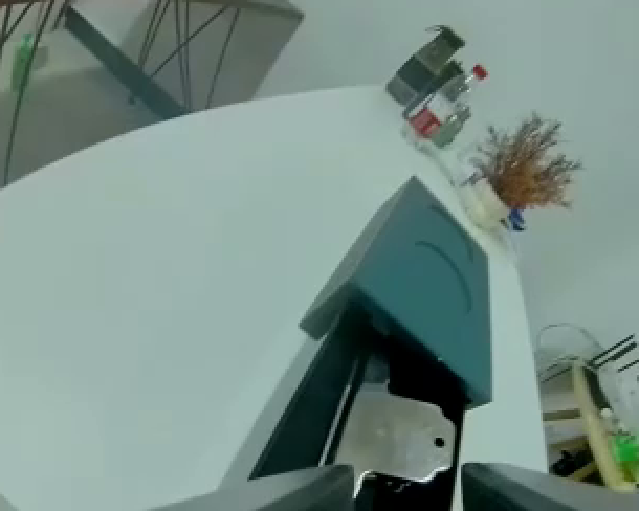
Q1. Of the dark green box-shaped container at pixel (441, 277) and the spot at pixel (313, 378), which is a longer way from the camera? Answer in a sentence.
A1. My answer is the dark green box-shaped container at pixel (441, 277).

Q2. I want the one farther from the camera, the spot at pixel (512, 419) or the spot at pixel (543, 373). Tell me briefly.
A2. The spot at pixel (543, 373).

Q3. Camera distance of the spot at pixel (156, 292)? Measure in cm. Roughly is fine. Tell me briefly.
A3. 22 cm from the camera.

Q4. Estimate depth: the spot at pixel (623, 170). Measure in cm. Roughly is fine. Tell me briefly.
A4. Around 89 cm.

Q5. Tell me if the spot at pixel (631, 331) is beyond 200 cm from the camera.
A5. No.

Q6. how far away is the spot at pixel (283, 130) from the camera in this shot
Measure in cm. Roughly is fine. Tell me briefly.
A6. Looks like 44 cm.

